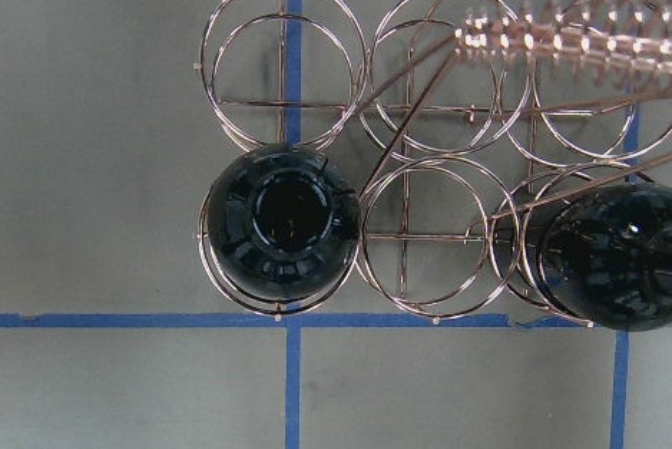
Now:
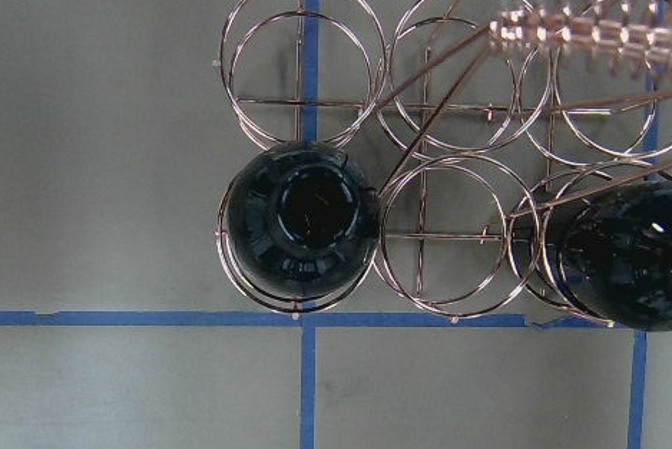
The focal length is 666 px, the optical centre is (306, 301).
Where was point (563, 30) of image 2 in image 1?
[528, 38]
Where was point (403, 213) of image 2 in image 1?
[386, 214]
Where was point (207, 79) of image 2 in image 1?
[188, 81]
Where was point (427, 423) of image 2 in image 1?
[411, 423]
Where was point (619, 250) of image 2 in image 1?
[597, 251]
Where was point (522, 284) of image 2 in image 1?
[503, 285]
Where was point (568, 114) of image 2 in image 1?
[547, 115]
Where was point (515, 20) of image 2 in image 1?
[479, 28]
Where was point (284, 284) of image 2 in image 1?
[266, 286]
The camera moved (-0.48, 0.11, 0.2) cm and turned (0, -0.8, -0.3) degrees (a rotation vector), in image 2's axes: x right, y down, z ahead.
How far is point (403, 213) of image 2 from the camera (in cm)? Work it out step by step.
Match in image 1: (386, 214)
Lens distortion: small
Corrected for the turn = (386, 214) rotated by (0, 0.8, 0.3) degrees = (396, 214)
Shift in x = 396 − 403 = -7 px, too small to triangulate
Depth ≈ 46.2 cm
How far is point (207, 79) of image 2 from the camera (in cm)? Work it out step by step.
Match in image 1: (188, 81)
Lens distortion: small
Corrected for the turn = (188, 81) rotated by (0, 0.8, 0.3) degrees = (199, 81)
Shift in x = 199 − 207 = -8 px, too small to triangulate
Depth ≈ 45.1 cm
